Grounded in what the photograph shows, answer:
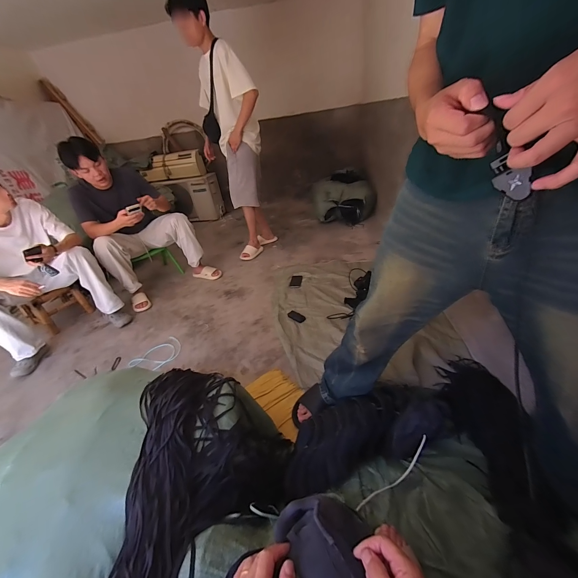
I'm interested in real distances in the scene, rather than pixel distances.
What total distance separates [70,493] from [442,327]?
1538mm

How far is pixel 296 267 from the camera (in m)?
2.139

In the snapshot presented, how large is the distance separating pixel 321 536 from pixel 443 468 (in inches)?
27.17

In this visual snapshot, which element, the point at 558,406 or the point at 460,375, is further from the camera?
the point at 460,375

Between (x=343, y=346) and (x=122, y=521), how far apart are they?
71.0 cm

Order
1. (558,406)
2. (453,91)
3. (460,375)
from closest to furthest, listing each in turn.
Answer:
(453,91), (558,406), (460,375)

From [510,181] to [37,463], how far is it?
1.036 metres

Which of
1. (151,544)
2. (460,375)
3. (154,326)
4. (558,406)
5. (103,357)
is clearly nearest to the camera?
(151,544)

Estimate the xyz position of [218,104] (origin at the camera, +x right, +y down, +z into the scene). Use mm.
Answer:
(-497, -1295, 1906)

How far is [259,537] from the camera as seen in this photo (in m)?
0.581

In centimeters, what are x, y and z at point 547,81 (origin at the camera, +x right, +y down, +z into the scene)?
(22.9, -18.4, 24.0)

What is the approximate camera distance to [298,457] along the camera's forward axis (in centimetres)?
81.8

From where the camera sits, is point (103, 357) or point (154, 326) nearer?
point (103, 357)

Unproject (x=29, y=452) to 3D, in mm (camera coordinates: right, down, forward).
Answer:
(-637, 402, 666)

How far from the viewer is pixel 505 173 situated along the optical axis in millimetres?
299

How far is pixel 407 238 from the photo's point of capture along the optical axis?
586 mm

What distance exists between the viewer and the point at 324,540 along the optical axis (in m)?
0.395

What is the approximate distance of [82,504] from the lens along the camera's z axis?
0.568 metres

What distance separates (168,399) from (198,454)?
16.2 centimetres

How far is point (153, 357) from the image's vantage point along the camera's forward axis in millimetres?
1469

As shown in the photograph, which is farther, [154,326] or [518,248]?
[154,326]

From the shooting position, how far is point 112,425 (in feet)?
2.302

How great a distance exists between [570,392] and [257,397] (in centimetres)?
98.7
